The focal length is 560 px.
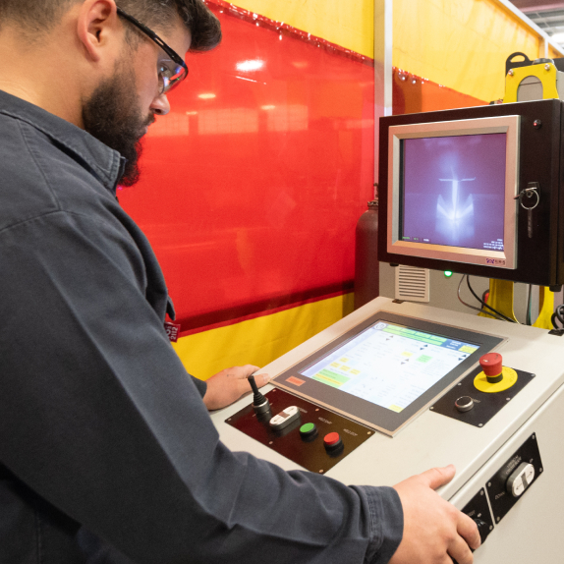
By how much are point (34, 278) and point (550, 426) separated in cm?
92

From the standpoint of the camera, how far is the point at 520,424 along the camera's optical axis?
37.4 inches

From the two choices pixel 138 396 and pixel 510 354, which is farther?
pixel 510 354

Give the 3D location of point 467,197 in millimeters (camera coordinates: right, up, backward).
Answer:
(412, 190, -1213)

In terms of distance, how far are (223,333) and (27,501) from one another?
4.29 feet

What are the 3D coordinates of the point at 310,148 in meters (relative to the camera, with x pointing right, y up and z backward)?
(0.12, 0.54, -2.24)

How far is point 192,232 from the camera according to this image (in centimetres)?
180

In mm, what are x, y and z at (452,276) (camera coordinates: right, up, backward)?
(446, 16, -1446)

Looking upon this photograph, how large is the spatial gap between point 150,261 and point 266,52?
5.08ft

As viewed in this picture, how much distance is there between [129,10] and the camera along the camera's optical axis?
728mm

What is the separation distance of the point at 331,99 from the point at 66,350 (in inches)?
79.9

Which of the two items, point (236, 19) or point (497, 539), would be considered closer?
point (497, 539)

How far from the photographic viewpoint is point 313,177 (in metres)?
2.27

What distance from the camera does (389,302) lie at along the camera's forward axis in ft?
4.84

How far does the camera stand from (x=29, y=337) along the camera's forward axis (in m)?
0.52

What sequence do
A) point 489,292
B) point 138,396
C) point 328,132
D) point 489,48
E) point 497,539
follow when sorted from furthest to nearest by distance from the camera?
point 489,48 → point 328,132 → point 489,292 → point 497,539 → point 138,396

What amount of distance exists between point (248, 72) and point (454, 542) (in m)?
1.62

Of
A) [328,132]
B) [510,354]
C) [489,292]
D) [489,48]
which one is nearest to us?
[510,354]

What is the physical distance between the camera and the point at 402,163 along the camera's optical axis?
1343mm

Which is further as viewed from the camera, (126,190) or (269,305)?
(269,305)

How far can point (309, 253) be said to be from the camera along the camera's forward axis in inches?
90.0

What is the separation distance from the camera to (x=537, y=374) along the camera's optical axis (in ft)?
3.41

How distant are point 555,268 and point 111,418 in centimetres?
91
